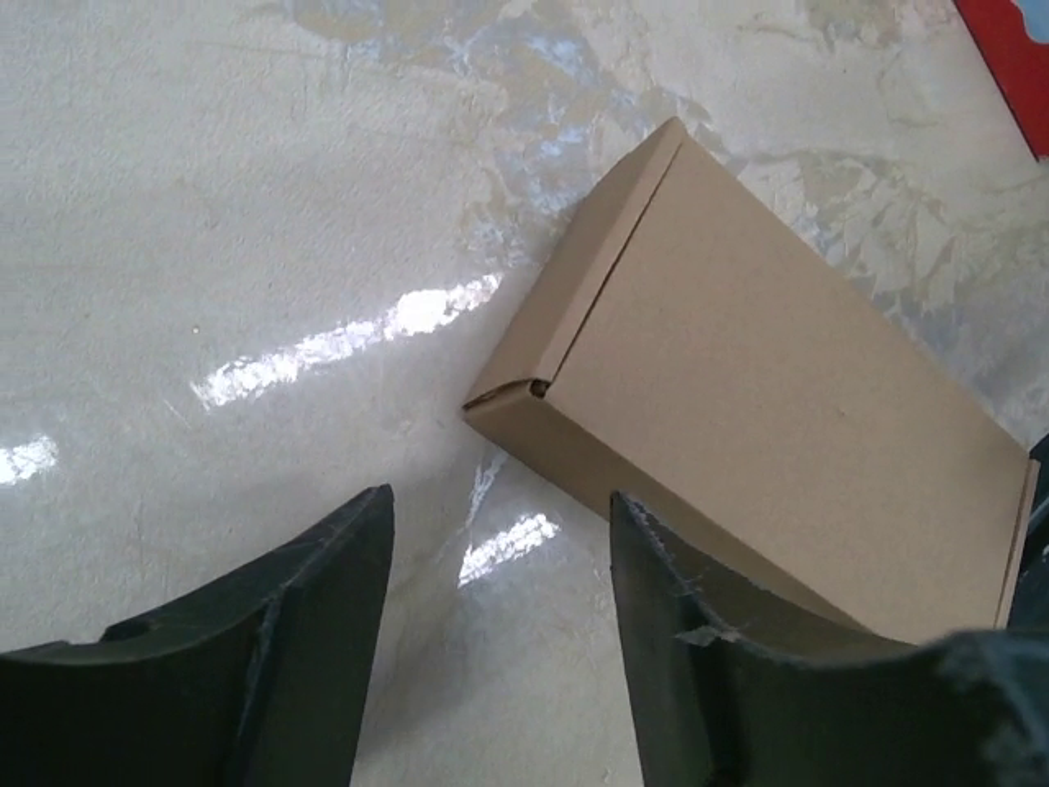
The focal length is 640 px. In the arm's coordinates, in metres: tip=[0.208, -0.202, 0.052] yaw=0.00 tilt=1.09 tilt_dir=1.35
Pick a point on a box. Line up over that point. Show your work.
Box: pixel (690, 364)
Going straight down, the gripper lands at: (449, 509)
Offset right in the image ~ 0.049 m
Offset up in the image ~ 0.037 m
Image right, in the arm's axes = (cos(yaw), sin(yaw)) = (cos(0.00), sin(0.00)) = (1.000, 0.000)
Image up, in the arm's axes = (-sin(yaw), cos(yaw)) = (0.000, 1.000)
Move = offset right * image right + offset up * image up = 0.049 * (1.000, 0.000) + 0.037 * (0.000, 1.000) = (0.049, 0.037) m
Goal = tip + move = (0.208, -0.202) + (0.049, 0.037) = (0.257, -0.165) m
Length of the move = sqrt(0.049**2 + 0.037**2) = 0.061 m
Lined up already (within 0.02 m)? 0.061 >= 0.02, so no
